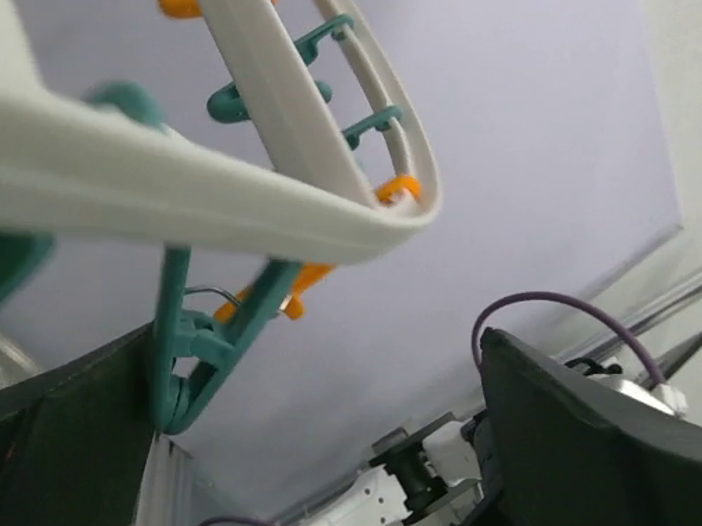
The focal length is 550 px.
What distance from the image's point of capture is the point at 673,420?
0.08m

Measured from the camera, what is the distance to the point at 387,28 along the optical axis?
0.61 m

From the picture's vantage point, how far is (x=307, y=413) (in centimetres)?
83.4

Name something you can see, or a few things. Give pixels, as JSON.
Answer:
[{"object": "teal clothespin", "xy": [201, 352]}]

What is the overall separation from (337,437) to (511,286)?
363mm

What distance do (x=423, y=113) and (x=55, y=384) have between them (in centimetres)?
62.5

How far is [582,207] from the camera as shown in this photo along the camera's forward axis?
2.623 ft

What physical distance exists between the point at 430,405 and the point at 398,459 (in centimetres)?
25.4

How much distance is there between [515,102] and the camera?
0.70 metres

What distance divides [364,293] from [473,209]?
7.44 inches

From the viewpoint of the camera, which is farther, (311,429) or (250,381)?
(311,429)

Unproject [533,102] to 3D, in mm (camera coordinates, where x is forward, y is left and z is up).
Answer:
(704, -235, 206)

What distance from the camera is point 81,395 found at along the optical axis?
99mm

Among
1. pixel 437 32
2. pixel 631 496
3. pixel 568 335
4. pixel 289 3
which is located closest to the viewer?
pixel 631 496

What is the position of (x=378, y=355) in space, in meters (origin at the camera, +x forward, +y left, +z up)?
(0.820, -0.042, -0.138)

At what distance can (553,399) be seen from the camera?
0.10m

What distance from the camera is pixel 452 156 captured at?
70.8 centimetres

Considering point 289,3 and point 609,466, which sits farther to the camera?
point 289,3
